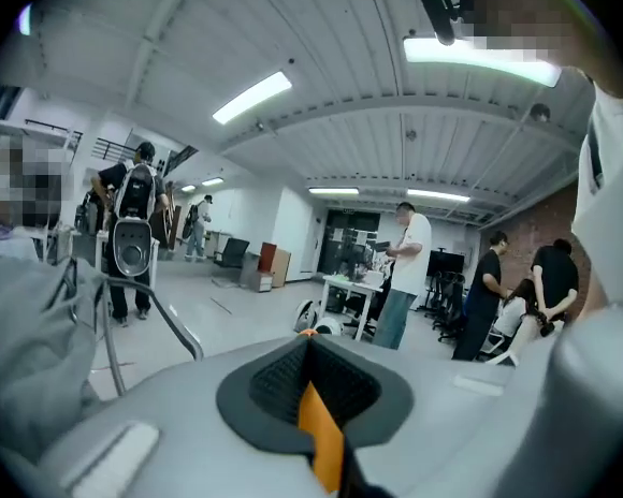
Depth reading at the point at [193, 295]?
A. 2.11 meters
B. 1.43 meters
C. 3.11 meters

A

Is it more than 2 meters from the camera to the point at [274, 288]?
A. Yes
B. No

A

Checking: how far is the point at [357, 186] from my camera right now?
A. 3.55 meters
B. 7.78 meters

A

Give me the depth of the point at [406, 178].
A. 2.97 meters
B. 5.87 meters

A

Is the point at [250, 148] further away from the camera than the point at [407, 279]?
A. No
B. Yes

B

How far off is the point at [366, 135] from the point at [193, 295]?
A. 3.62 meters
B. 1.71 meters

A

